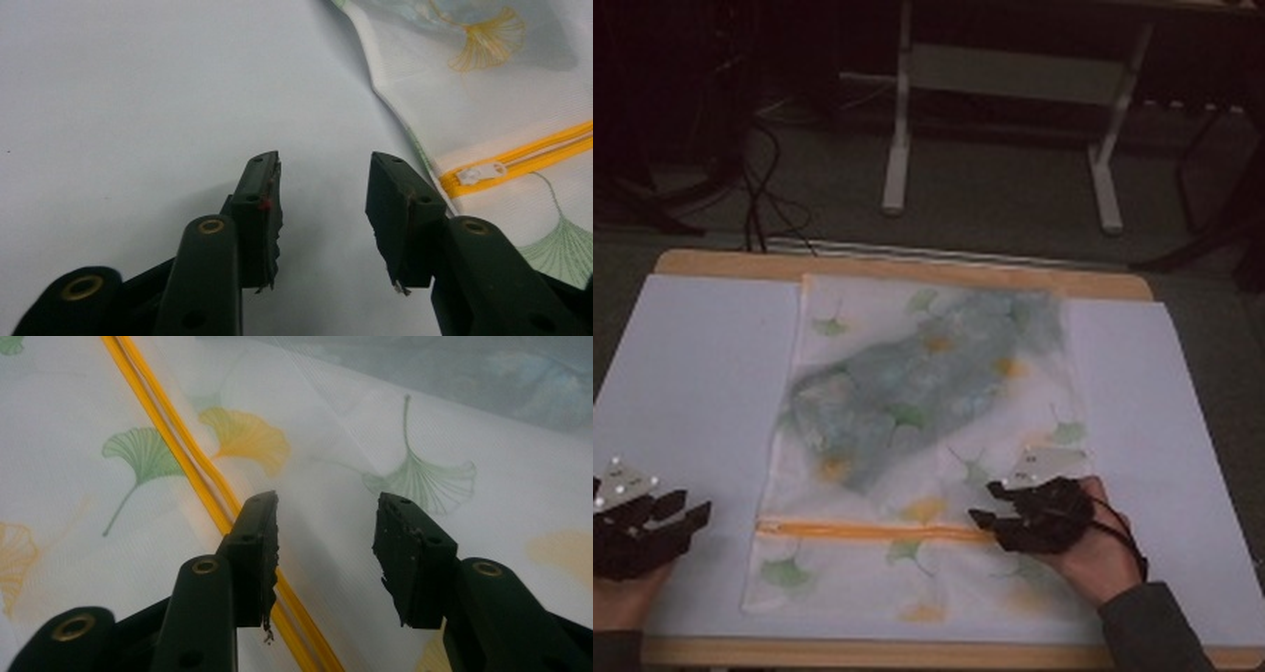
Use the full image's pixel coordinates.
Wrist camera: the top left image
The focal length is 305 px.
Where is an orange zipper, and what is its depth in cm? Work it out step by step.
Position in the image: (532, 153)
Edges: (514, 148), (524, 174)
Apparent size = √((524 - 514)² + (174 - 148)²) = 28 px
Real size ≈ 1.5 cm
Distance from the camera = focal length × real size / apparent size = 305 × 1.5 / 28 = 16.3 cm
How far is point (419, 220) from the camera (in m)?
0.075
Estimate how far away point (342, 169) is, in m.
0.154
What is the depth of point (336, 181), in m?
0.151
